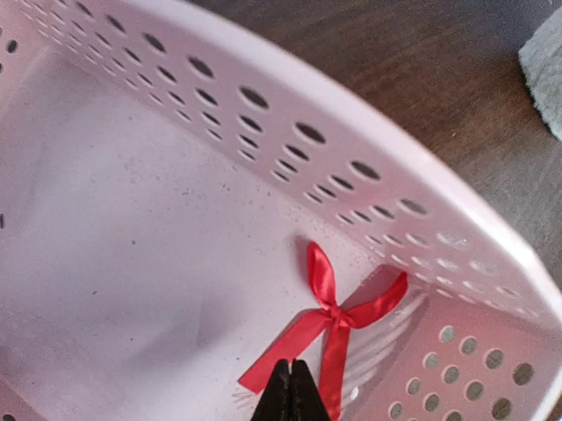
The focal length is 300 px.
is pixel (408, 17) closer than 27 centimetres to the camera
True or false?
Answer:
true
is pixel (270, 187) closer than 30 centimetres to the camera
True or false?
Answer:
true
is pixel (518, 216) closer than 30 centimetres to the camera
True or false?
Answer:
true
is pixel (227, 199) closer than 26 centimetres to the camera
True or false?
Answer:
true
